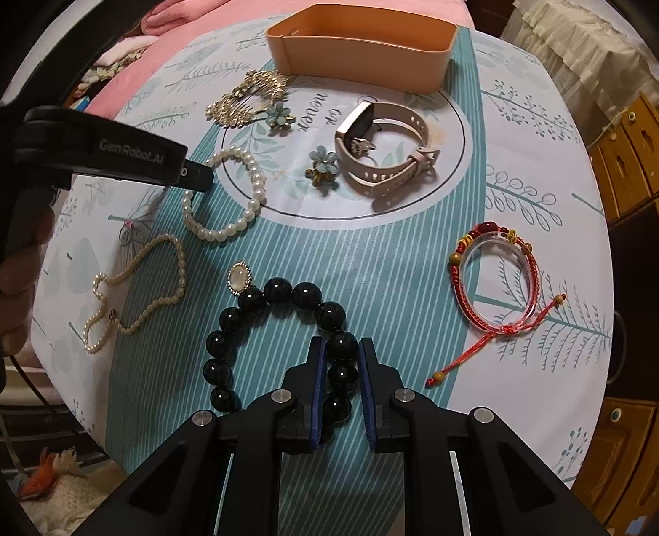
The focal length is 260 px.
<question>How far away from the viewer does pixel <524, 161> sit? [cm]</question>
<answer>15.0 cm</answer>
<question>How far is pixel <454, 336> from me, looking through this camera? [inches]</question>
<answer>4.9 in</answer>
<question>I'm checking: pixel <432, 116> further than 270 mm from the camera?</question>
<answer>No</answer>
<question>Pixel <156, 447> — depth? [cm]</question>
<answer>12.0 cm</answer>
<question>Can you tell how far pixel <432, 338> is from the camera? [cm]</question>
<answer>12.5 cm</answer>
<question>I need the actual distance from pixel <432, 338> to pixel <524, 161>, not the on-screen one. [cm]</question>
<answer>16.1 cm</answer>
